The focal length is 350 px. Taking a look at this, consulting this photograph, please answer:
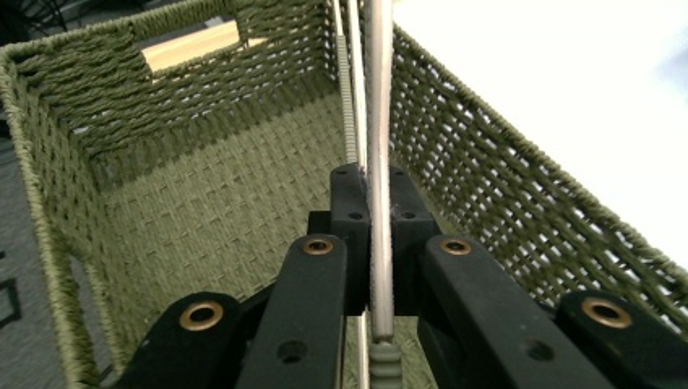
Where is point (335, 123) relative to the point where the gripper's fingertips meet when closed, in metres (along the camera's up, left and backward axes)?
(0.068, 0.014, -0.252)

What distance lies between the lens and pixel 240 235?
11.45 inches

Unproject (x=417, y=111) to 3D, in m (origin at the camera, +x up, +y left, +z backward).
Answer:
(0.067, -0.059, -0.283)

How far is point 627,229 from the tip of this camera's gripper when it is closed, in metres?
0.17

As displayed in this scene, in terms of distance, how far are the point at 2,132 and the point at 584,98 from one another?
1589 mm

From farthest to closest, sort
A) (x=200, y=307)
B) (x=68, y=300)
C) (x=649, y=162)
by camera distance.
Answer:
(x=649, y=162) > (x=68, y=300) > (x=200, y=307)

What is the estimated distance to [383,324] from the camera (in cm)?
7.8

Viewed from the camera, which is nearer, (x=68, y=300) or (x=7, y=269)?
(x=68, y=300)

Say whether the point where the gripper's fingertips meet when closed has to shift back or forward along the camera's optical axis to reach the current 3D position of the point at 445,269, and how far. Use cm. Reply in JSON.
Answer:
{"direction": "back", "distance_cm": 3.8}

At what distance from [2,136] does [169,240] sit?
136.6 centimetres

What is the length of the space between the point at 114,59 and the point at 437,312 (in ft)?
0.99

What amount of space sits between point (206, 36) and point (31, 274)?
3.216 ft

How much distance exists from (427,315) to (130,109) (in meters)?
0.32

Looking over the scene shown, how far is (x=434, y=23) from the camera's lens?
18.37 inches

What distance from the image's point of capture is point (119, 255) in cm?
26.7

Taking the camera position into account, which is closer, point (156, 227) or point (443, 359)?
point (443, 359)

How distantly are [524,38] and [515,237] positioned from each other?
34.0 cm

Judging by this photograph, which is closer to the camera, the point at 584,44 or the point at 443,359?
the point at 443,359

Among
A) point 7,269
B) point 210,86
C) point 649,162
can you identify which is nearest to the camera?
point 210,86

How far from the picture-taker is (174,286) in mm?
268

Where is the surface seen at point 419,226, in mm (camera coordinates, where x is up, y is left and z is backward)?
(-8, -18, -85)

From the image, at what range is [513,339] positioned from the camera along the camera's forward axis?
0.05 metres

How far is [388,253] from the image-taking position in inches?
3.28

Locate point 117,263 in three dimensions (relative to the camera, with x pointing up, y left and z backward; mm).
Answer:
(-50, 164, -254)

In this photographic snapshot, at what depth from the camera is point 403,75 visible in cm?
27.9

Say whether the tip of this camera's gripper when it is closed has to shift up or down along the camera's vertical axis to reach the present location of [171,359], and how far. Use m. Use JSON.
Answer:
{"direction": "down", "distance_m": 0.029}

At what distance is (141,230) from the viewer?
28.9 centimetres
